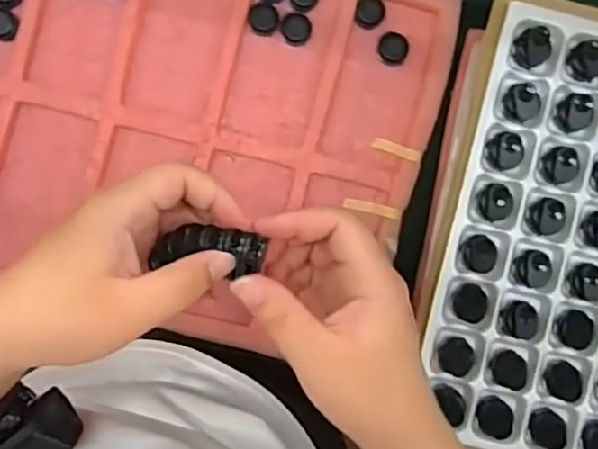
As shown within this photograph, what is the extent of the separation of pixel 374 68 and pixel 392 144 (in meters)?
0.076

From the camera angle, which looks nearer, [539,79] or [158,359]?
[158,359]

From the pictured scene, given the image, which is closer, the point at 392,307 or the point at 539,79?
the point at 392,307

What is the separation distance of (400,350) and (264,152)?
339mm

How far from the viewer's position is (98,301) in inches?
10.56

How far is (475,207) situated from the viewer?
0.523 m

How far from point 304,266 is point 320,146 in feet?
0.949

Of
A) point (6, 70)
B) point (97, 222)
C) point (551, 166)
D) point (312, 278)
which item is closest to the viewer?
point (97, 222)

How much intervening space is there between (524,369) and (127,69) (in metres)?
0.443

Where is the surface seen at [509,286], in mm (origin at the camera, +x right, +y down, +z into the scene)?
(170, 50, 520)

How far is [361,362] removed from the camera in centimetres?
29.3

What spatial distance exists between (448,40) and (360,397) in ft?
1.361

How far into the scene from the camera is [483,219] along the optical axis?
52.4cm

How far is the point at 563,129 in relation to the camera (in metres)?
0.520

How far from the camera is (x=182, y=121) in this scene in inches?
23.57

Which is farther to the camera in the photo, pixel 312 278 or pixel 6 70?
pixel 6 70

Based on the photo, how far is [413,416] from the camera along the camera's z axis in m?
0.301

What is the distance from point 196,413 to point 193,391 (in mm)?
22

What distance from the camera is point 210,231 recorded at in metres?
0.301

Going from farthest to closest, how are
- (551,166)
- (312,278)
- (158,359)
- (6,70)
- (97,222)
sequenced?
(6,70) → (551,166) → (158,359) → (312,278) → (97,222)

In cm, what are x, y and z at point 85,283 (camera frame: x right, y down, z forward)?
(-9.2, 2.5, 26.7)

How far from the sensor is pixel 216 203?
0.981 feet

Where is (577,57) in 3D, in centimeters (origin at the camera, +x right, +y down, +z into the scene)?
(22.2, -13.4, 51.1)
